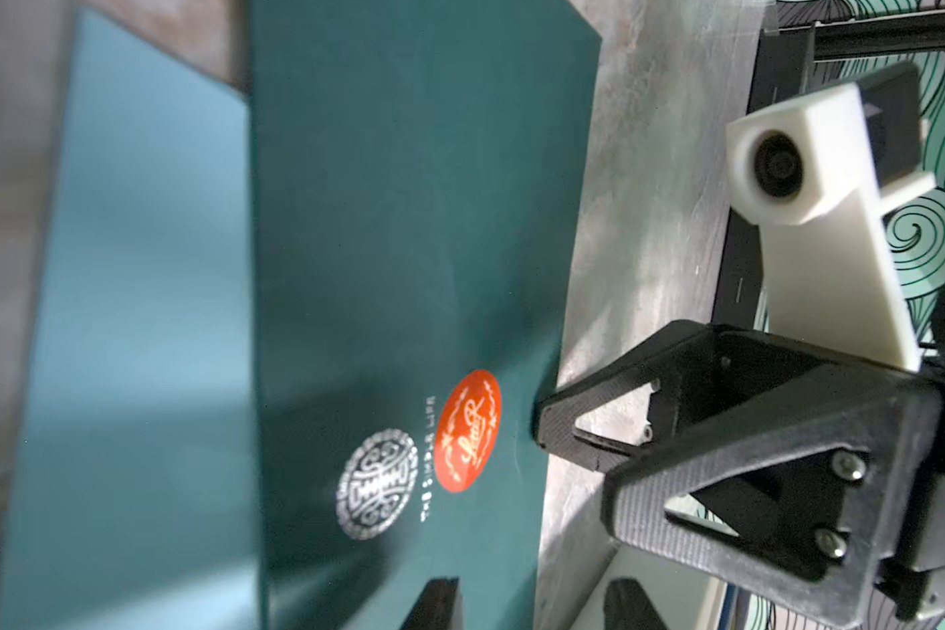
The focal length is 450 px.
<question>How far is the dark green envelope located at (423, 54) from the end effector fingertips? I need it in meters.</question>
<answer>0.102</answer>
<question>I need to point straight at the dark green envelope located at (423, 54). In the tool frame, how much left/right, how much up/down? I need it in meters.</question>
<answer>left by 0.020, then up by 0.095</answer>
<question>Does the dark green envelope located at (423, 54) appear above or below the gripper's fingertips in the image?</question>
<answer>above</answer>
